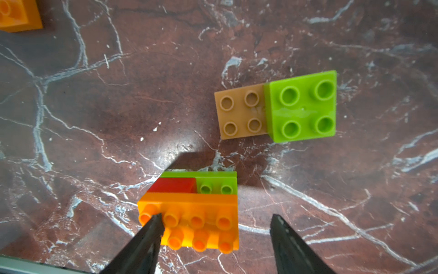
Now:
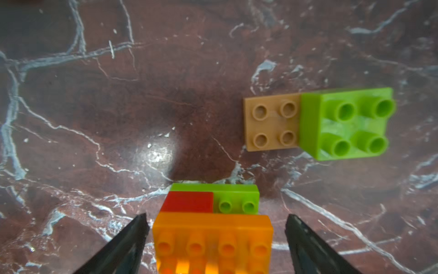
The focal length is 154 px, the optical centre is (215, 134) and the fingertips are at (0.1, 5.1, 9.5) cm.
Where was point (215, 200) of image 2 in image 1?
[198, 184]
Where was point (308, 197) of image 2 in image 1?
[288, 183]
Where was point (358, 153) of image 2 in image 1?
[310, 133]
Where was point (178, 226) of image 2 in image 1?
[159, 203]
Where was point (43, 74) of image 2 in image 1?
[59, 86]
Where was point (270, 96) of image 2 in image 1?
[235, 88]
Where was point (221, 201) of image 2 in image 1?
[202, 185]
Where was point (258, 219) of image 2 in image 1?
[224, 197]
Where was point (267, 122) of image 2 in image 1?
[234, 112]
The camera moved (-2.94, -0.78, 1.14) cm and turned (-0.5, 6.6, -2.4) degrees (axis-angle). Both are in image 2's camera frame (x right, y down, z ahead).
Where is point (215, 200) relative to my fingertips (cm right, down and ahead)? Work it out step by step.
Match in image 1: (198, 184)
Lens distortion: small
With the camera's turn undone = (198, 184) rotated by (0.5, -6.6, 2.4) degrees = (178, 182)
Disparity in x = 178 - 215 = -37 px
Pixels from centre = 178 - 215 = -37 px
Depth = (focal length * move right - pixels from centre * move ahead) / disparity = (154 * (-2.94) - (-37) * 1.14) / (-37) = (-452.76 - (-42.18)) / (-37) = -410.58 / (-37) = 11.1 cm
Right of the camera ~ 0.0 cm
Down from the camera ~ 4.4 cm
From the fingertips = (right, down, depth) - fingertips = (0.0, 4.4, 11.1) - (0.1, 5.1, 9.5) = (-0.1, -0.7, 1.6) cm
Between the fingers? no
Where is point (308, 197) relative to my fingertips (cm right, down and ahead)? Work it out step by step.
Match in image 1: (288, 183)
Lens distortion: small
With the camera's turn undone = (288, 183) rotated by (0.5, -6.6, 2.4) degrees = (265, 182)
Disparity in x = 265 - 308 = -43 px
Pixels from centre = 265 - 215 = 50 px
Depth = (focal length * move right - pixels from centre * move ahead) / disparity = (154 * (-2.94) - 50 * 1.14) / (-43) = (-452.76 - 57) / (-43) = -509.76 / (-43) = 11.9 cm
Right of the camera ~ 7.3 cm
Down from the camera ~ 4.5 cm
From the fingertips = (right, down, depth) - fingertips = (7.3, 4.5, 11.9) - (0.1, 5.1, 9.5) = (7.2, -0.6, 2.4) cm
Between the fingers? no
